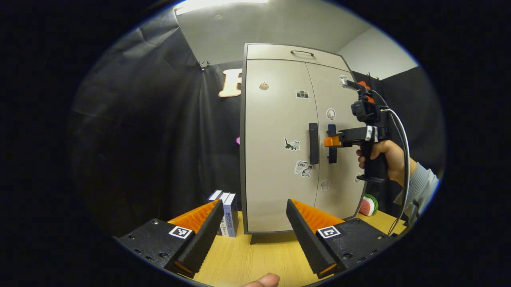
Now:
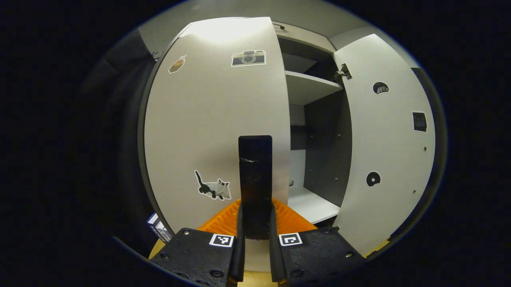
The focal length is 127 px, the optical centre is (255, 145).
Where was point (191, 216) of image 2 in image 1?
[278, 162]
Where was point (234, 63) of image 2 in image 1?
[296, 91]
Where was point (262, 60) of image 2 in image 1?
[308, 90]
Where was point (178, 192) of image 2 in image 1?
[275, 148]
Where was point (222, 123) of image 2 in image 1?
[296, 118]
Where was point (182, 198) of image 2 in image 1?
[276, 151]
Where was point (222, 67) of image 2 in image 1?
[292, 93]
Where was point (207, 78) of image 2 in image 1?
[287, 98]
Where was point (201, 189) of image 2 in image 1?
[286, 146]
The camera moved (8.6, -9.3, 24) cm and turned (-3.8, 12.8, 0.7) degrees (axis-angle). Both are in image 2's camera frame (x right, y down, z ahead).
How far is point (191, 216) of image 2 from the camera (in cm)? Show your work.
Same point in image 1: (278, 162)
Lens distortion: too large to triangulate
Estimated depth: about 15.4 cm
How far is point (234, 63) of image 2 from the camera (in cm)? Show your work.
Same point in image 1: (296, 91)
Lens distortion: too large to triangulate
Estimated depth: about 15.8 cm
